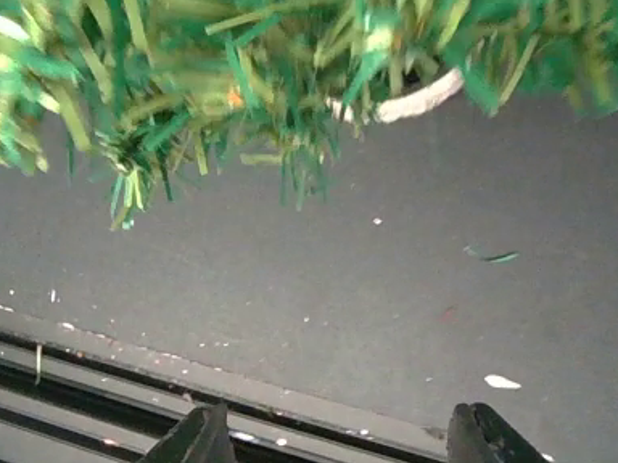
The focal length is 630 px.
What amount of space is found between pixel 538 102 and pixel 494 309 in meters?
0.10

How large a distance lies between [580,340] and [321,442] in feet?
0.45

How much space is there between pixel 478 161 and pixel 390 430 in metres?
0.14

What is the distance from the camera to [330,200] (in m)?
0.32

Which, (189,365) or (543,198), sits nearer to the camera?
(543,198)

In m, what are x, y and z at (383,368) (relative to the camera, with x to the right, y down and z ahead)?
(0.037, 0.068, 0.311)

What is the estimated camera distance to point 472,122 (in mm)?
298

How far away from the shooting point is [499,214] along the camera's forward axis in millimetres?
296

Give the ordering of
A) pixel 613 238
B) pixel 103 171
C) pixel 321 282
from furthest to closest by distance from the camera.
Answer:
1. pixel 103 171
2. pixel 321 282
3. pixel 613 238

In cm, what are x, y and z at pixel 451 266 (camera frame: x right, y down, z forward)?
(6.9, 1.7, 30.2)

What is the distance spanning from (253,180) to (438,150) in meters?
0.09

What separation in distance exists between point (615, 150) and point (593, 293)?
0.219 feet

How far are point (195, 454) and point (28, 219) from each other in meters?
0.32

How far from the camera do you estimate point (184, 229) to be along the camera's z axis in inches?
13.10

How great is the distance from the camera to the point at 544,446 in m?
0.29

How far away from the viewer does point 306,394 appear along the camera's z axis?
32.2 cm

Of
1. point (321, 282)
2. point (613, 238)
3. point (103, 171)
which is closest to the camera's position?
point (613, 238)

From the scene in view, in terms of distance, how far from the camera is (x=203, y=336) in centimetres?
33.2

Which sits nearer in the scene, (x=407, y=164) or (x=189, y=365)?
(x=407, y=164)

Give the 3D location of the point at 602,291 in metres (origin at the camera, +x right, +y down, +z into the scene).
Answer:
(0.135, 0.028, 0.287)

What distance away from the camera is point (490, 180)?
0.973ft

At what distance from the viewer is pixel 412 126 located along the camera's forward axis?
11.97 inches
